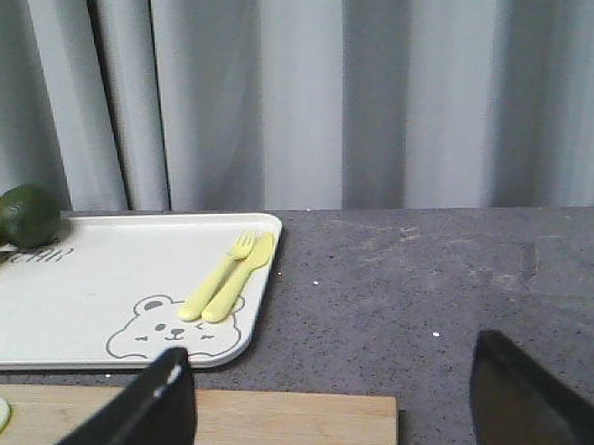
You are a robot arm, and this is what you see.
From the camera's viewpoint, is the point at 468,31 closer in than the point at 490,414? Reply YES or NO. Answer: NO
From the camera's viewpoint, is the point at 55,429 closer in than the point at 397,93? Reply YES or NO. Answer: YES
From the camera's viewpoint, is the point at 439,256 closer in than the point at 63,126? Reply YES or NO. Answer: YES
